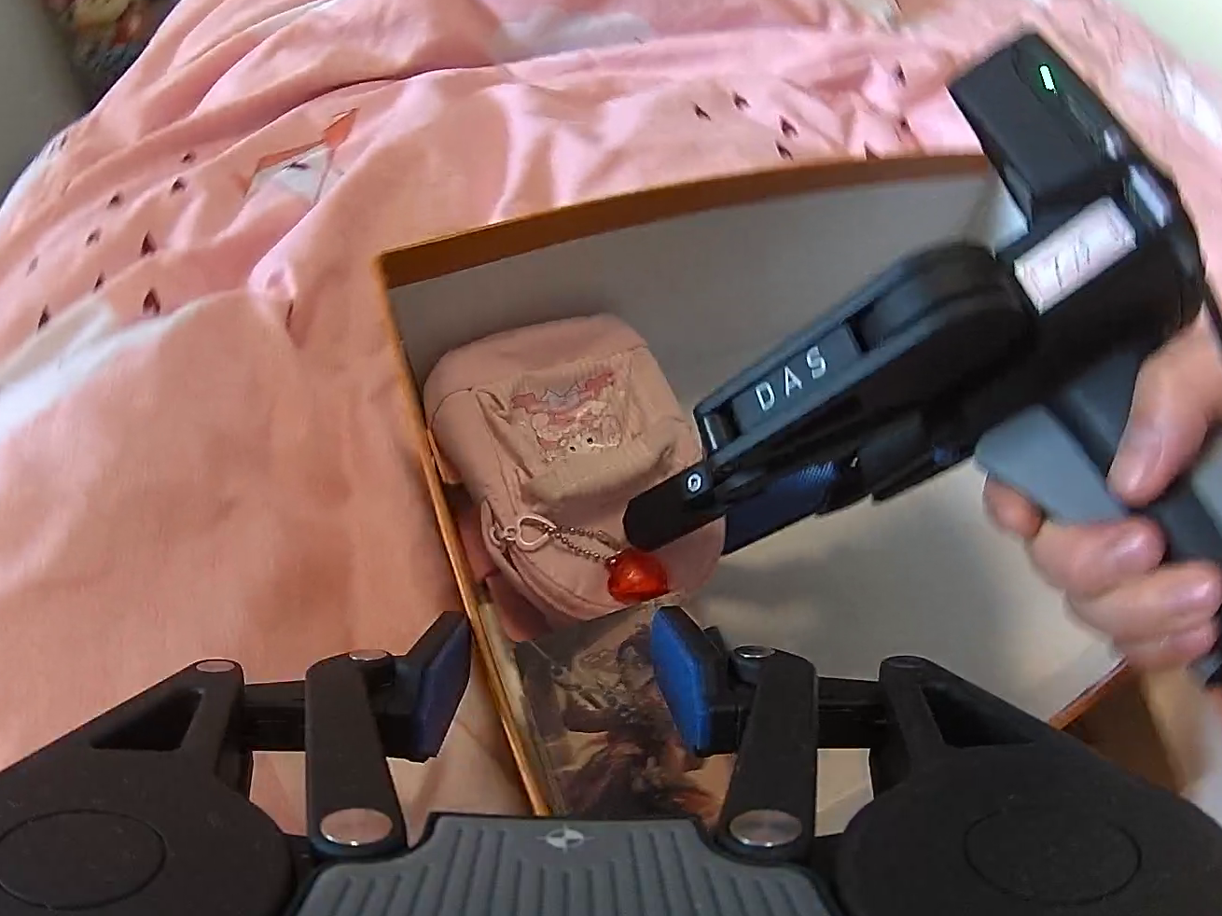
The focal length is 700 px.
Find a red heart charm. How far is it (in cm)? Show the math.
Pixel: (635, 577)
Edges: (608, 580), (665, 569)
Size in pixels = √((665 − 608)² + (580 − 569)²) = 58 px
True size ≈ 2.0 cm
Depth = focal length × true size / size in pixels = 700 × 2.0 / 58 = 24.1 cm
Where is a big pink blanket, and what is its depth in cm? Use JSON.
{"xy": [153, 460], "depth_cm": 20.8}
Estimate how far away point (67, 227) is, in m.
0.35
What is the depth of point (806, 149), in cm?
39.2
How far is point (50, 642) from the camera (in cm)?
14.8
